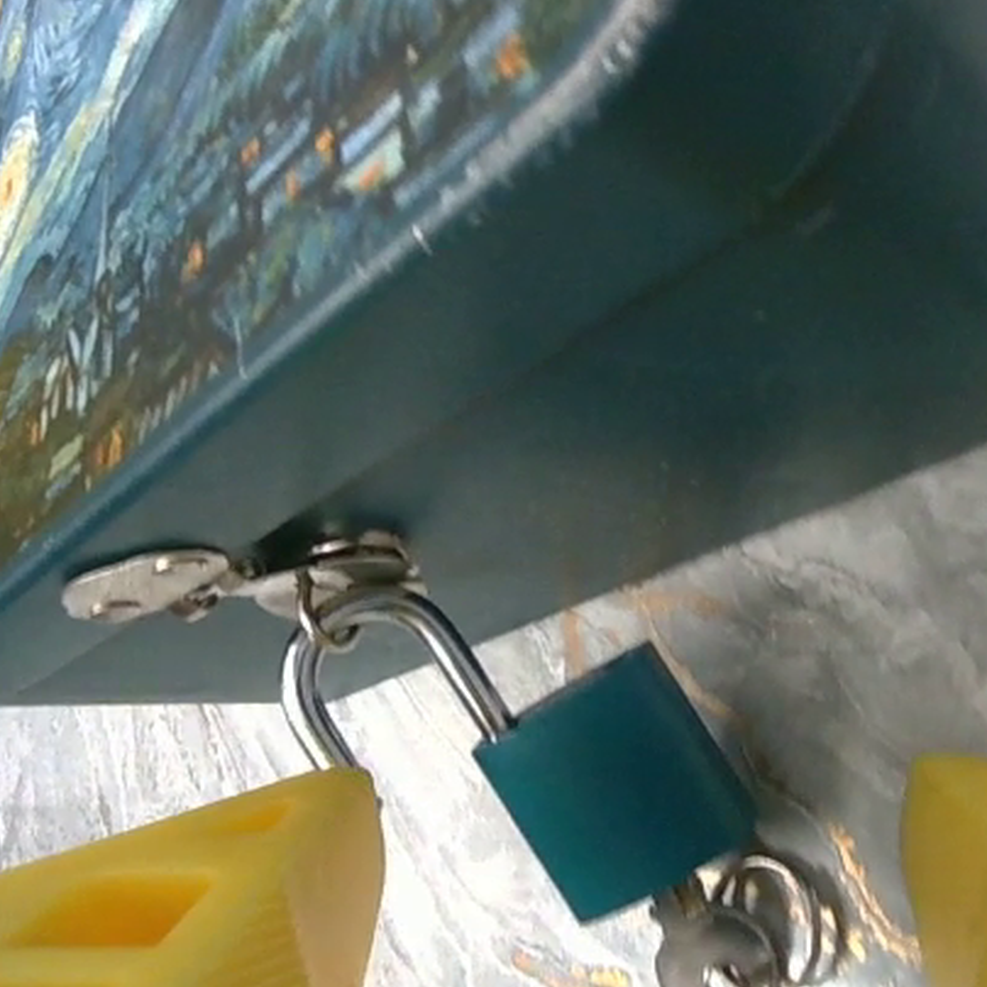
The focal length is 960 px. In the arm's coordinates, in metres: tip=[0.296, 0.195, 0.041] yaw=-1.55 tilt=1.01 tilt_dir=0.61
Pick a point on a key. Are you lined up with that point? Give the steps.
Key: at (707, 963)
Spot straight below the gripper: (735, 802)
Offset right in the image ~ -0.009 m
Offset up in the image ~ -0.018 m
Image right, in the arm's axes = (cos(yaw), sin(yaw)) = (cos(-1.55), sin(-1.55)) = (0.021, -1.000)
Image up, in the arm's axes = (-sin(yaw), cos(yaw)) = (1.000, 0.021)
Move = offset right * image right + offset up * image up = -0.009 * (0.021, -1.000) + (-0.018) * (1.000, 0.021) = (-0.018, 0.009) m
Goal = tip + move = (0.296, 0.195) + (-0.018, 0.009) = (0.278, 0.204) m
Length of the move = sqrt((-0.018)**2 + 0.009**2) = 0.02012 m
Lined up (within 0.02 m)? 0.02012 >= 0.02, so no
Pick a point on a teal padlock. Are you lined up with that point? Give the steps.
Teal padlock: at (607, 785)
Spot straight below the gripper: (735, 802)
Offset right in the image ~ -0.011 m
Offset up in the image ~ 0.002 m
Image right, in the arm's axes = (cos(yaw), sin(yaw)) = (cos(-1.55), sin(-1.55)) = (0.021, -1.000)
Image up, in the arm's axes = (-sin(yaw), cos(yaw)) = (1.000, 0.021)
Move = offset right * image right + offset up * image up = -0.011 * (0.021, -1.000) + 0.002 * (1.000, 0.021) = (0.002, 0.011) m
Goal = tip + move = (0.296, 0.195) + (0.002, 0.011) = (0.298, 0.206) m
Length of the move = sqrt(0.002**2 + 0.011**2) = 0.011 m
Lined up (within 0.02 m)? 0.011 < 0.02, so yes
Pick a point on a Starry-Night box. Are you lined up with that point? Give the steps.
Starry-Night box: at (577, 274)
Spot straight below the gripper: (735, 802)
Offset right in the image ~ 0.030 m (measured in the arm's xy plane; from this camera angle, the point appears left of the landing spot)
Offset up in the image ~ 0.031 m
Image right, in the arm's axes = (cos(yaw), sin(yaw)) = (cos(-1.55), sin(-1.55)) = (0.021, -1.000)
Image up, in the arm's axes = (-sin(yaw), cos(yaw)) = (1.000, 0.021)
Move = offset right * image right + offset up * image up = 0.030 * (0.021, -1.000) + 0.031 * (1.000, 0.021) = (0.032, -0.029) m
Goal = tip + move = (0.296, 0.195) + (0.032, -0.029) = (0.328, 0.166) m
Length of the move = sqrt(0.032**2 + (-0.029)**2) = 0.043 m
Lined up (within 0.02 m)? 0.043 >= 0.02, so no
